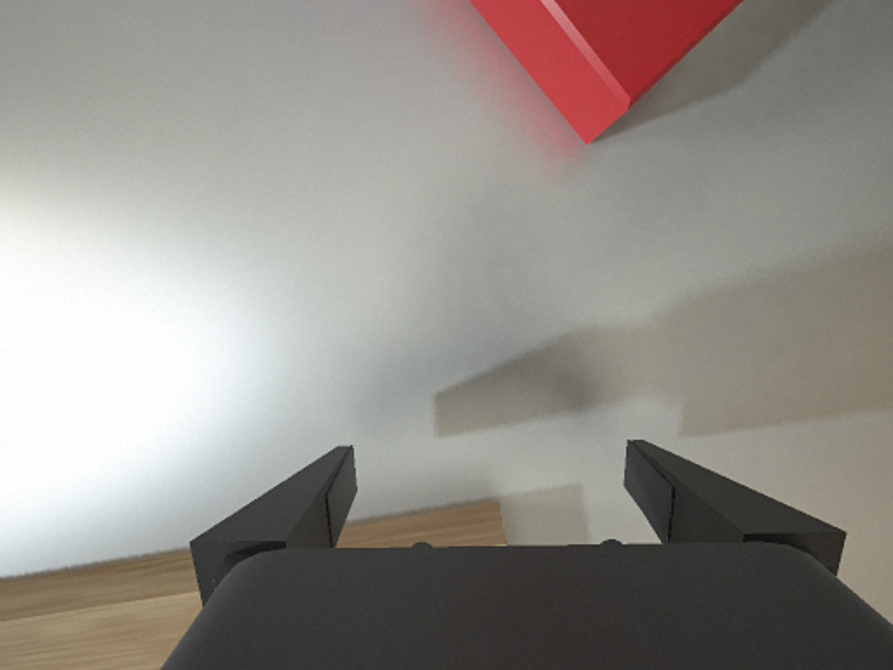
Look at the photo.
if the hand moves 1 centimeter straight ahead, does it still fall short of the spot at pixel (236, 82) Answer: yep
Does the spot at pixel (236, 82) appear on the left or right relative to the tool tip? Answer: Left, that's it.
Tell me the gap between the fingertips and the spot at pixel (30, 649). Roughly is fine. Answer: 23 centimeters.
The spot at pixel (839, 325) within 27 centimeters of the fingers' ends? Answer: yep
